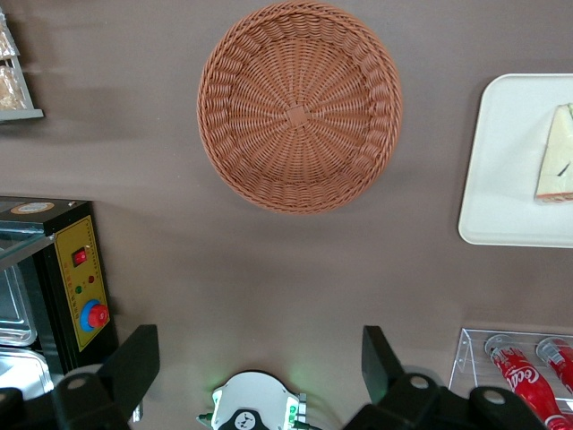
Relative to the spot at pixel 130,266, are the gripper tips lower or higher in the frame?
lower
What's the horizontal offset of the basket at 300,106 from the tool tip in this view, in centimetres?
right by 3.2 cm
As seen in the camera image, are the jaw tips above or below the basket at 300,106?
below
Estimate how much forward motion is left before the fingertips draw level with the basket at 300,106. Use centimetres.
40.2 cm
